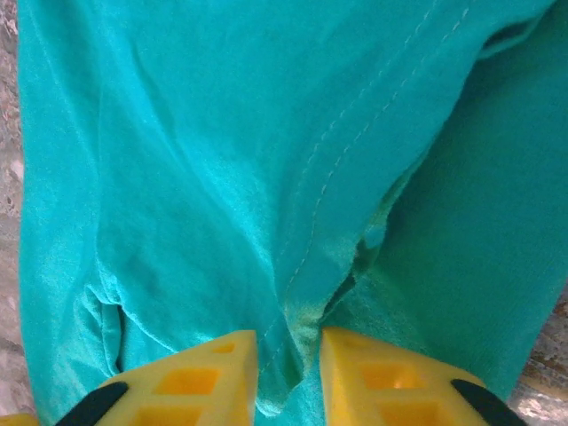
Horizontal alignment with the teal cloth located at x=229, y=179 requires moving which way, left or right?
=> left
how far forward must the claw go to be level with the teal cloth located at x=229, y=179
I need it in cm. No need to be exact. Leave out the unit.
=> 3
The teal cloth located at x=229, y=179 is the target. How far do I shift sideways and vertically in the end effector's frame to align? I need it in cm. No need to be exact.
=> left by 2 and up by 4
